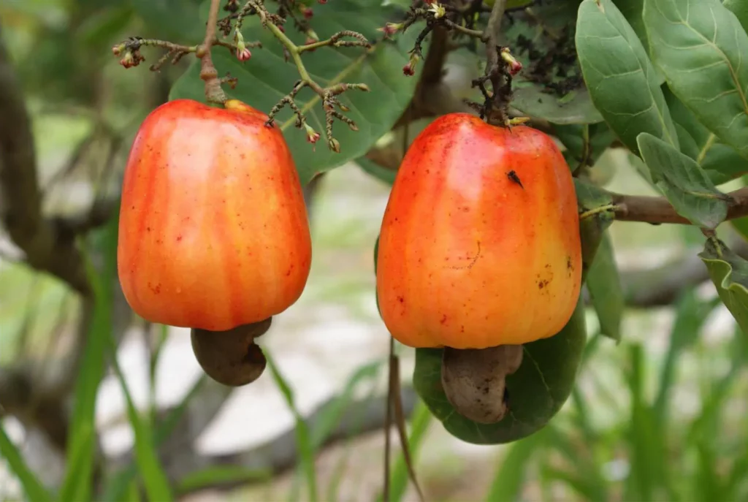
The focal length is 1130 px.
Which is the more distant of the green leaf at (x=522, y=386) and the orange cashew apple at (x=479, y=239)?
green leaf
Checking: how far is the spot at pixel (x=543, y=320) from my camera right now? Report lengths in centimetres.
34.5
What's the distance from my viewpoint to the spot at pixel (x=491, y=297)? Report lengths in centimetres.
33.6
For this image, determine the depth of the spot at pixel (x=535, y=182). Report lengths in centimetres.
34.3
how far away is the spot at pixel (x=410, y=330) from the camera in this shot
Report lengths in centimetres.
34.8
